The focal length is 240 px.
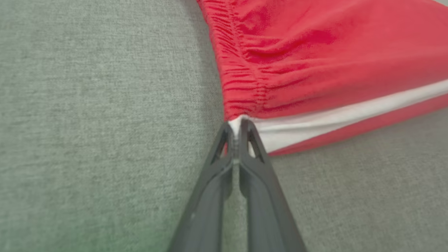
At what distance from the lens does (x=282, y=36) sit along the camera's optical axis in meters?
0.167

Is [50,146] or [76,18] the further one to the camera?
[76,18]

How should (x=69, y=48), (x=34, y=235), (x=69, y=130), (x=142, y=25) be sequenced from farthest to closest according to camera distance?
(x=142, y=25) > (x=69, y=48) > (x=69, y=130) > (x=34, y=235)

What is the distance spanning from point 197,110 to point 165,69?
0.033 m

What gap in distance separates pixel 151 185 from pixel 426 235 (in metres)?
0.155

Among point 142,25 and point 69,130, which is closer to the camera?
point 69,130

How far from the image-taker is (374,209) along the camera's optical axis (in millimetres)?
128

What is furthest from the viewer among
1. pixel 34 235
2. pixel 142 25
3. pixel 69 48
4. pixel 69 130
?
pixel 142 25

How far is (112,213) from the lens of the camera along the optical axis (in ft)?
0.328

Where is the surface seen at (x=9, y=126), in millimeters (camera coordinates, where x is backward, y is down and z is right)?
(-107, 0, -96)

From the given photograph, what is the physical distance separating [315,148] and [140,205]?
0.320 ft

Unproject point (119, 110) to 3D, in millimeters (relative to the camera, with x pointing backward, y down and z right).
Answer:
(-121, -8, -52)

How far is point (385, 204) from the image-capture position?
132mm

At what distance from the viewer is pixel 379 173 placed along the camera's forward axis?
0.462ft

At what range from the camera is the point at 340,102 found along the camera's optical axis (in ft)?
0.452

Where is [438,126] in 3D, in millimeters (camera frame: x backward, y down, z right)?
(-174, 0, 167)

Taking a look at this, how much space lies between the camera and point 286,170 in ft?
0.413

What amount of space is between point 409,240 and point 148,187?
0.142m

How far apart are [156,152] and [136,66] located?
0.054m

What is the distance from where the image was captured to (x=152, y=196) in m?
0.106

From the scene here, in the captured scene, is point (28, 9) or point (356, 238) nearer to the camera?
point (356, 238)

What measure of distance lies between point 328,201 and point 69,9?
0.195 metres

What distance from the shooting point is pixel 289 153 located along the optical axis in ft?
0.432
